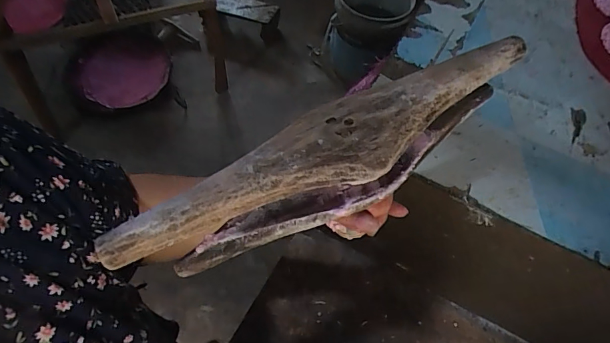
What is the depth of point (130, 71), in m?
1.667
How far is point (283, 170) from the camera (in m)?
0.247
